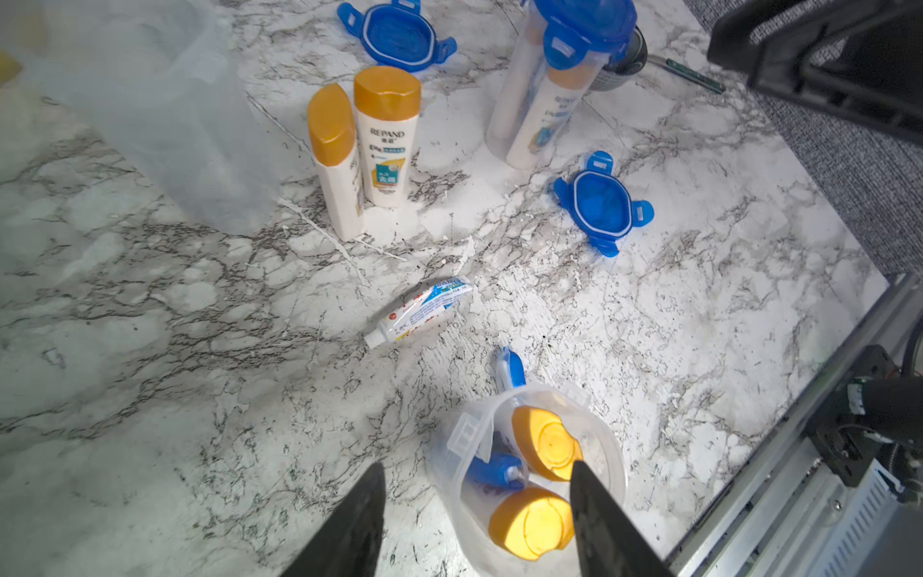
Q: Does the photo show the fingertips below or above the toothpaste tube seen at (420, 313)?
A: The fingertips appear below the toothpaste tube seen at (420, 313) in the photo.
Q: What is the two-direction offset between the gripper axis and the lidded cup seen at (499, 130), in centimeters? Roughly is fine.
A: Aligning the claw with the lidded cup seen at (499, 130) in the gripper's frame takes 3 cm right and 8 cm up.
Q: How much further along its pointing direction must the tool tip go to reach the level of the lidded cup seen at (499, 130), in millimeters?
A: I'd say 296 mm.
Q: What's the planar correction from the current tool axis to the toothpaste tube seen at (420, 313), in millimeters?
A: Move the gripper 42 mm left and 46 mm down.
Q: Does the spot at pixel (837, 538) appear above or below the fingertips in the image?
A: In the image, the spot at pixel (837, 538) is below the fingertips.
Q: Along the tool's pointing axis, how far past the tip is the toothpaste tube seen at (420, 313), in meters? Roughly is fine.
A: 0.17 m.
